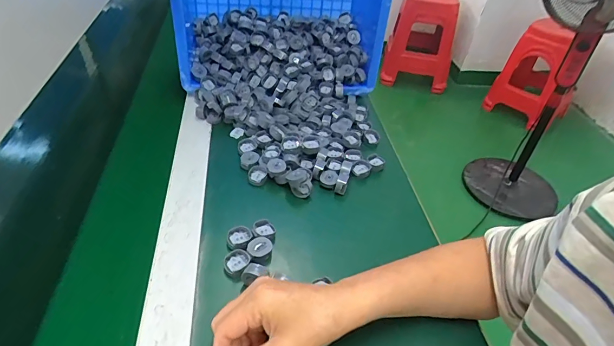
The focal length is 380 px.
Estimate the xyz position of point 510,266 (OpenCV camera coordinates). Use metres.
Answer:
(0.183, 0.083, 0.344)

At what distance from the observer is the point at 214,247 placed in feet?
1.454

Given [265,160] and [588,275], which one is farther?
[265,160]

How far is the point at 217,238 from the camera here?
45.3 centimetres

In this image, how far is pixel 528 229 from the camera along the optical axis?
0.358 meters

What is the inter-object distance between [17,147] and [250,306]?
0.974m

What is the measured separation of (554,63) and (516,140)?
507 mm

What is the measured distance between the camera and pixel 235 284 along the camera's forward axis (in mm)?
416

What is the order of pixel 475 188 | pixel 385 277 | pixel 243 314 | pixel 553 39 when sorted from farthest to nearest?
pixel 553 39
pixel 475 188
pixel 385 277
pixel 243 314

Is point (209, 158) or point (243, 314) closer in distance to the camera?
point (243, 314)

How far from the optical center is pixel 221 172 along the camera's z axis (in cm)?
53.7

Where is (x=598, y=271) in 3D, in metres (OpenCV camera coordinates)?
(0.173, 0.059, 0.229)

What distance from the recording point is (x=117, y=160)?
1.845 ft

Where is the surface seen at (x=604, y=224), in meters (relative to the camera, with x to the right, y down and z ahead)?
(0.179, 0.031, 0.232)

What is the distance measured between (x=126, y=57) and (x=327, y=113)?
1.105 metres

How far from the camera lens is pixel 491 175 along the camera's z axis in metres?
1.676

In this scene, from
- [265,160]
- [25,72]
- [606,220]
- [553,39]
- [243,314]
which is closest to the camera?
[25,72]

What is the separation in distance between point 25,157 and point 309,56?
795 millimetres

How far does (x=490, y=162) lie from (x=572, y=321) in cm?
163.6

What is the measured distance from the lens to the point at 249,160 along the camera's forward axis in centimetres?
54.5

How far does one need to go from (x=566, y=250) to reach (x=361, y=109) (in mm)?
474

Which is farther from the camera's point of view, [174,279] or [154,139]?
[154,139]

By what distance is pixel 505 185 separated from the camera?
1591 millimetres
